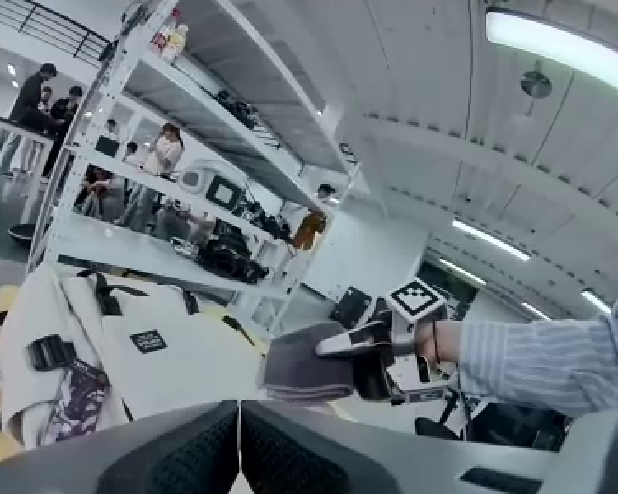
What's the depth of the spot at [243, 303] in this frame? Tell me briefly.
The spot at [243, 303] lies at roughly 2563 millimeters from the camera.
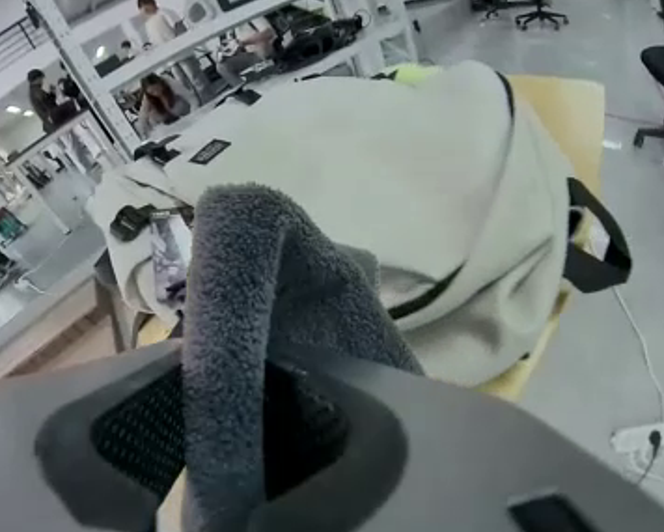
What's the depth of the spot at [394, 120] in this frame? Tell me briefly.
The spot at [394, 120] lies at roughly 224 millimeters from the camera.
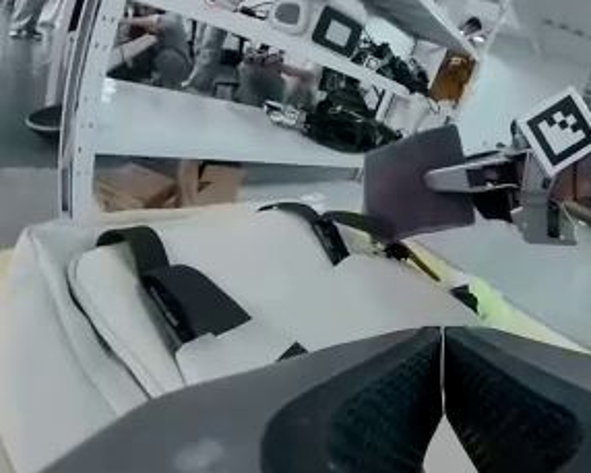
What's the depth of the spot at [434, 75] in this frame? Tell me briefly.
The spot at [434, 75] lies at roughly 2030 millimeters from the camera.
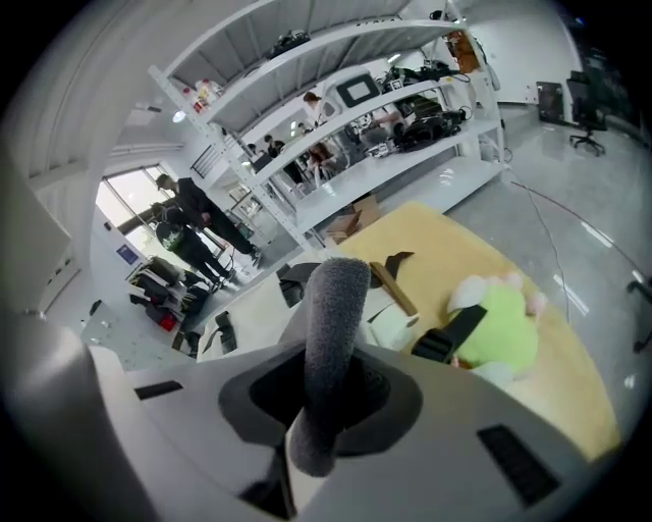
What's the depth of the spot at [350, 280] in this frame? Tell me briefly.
The spot at [350, 280] lies at roughly 76 millimeters from the camera.
